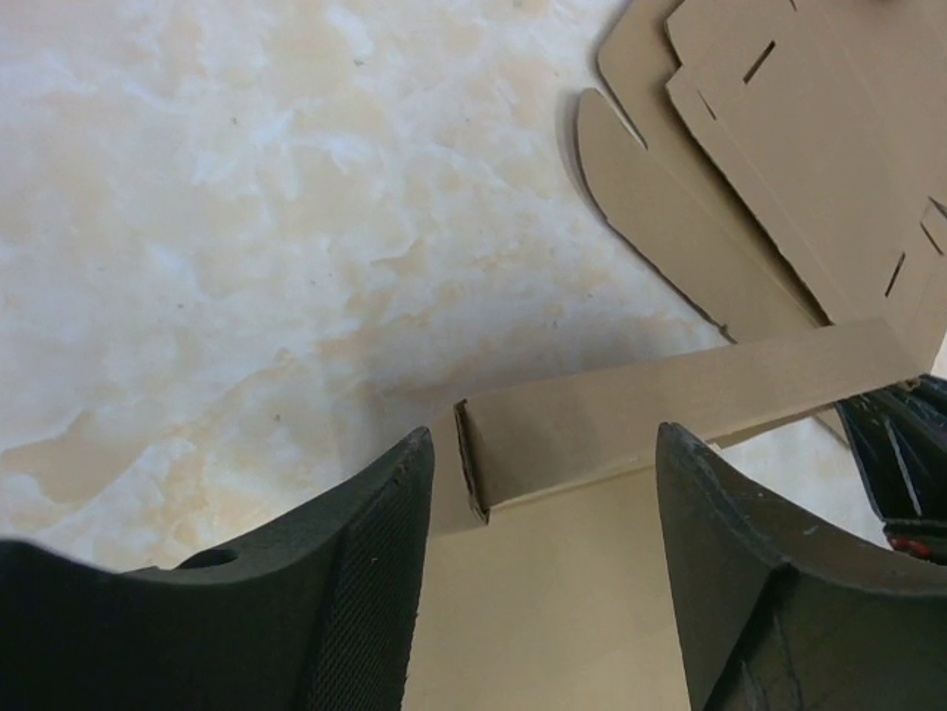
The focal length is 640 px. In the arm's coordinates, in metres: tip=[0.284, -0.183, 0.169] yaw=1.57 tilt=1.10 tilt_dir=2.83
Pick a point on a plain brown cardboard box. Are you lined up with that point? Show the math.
Plain brown cardboard box: at (545, 621)
Spot straight below the gripper: (520, 439)
Gap right in the image ~ 0.093 m
Gap up in the image ~ -0.087 m
Image right, in the arm's axes = (cos(yaw), sin(yaw)) = (cos(1.57), sin(1.57)) = (0.001, 1.000)
Image up, in the arm's axes = (-sin(yaw), cos(yaw)) = (-1.000, 0.001)
Move = gap right * image right + gap up * image up = 0.093 * (0.001, 1.000) + (-0.087) * (-1.000, 0.001) = (0.087, 0.093) m
New position = tip + move = (0.284, -0.183) + (0.087, 0.093) = (0.371, -0.090) m
Distance to move = sqrt(0.087**2 + 0.093**2) = 0.127 m
Lined up (within 0.02 m)? 0.127 >= 0.02, so no
